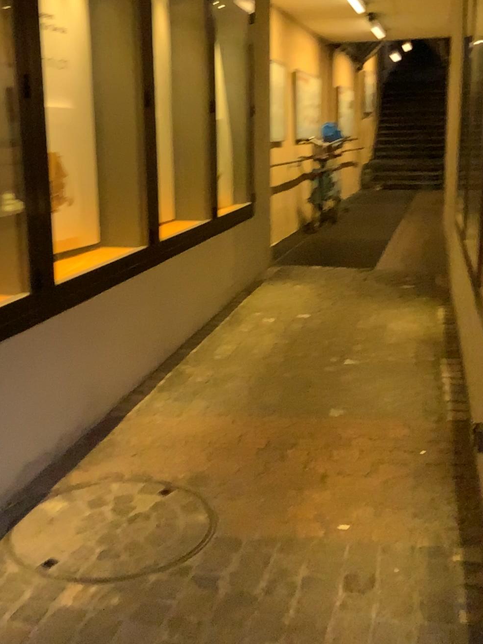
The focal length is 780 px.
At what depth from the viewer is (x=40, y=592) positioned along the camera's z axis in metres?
2.18

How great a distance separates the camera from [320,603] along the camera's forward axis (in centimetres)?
213

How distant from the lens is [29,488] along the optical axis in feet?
9.22

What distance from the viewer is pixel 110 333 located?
143 inches

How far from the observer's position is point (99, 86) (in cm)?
372

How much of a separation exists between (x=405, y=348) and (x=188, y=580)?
2523mm

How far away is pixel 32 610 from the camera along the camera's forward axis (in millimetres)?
2098

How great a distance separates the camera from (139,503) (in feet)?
8.84

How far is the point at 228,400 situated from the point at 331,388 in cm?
52

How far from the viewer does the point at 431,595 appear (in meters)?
2.16

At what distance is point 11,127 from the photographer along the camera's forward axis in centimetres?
266

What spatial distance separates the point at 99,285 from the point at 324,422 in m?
1.15

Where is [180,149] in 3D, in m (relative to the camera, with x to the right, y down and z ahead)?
(-0.37, -1.05, 4.69)

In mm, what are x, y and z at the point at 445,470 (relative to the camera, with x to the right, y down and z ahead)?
(747, 539, 2908)

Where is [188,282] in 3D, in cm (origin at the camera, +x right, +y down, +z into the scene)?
(-33, -25, 480)
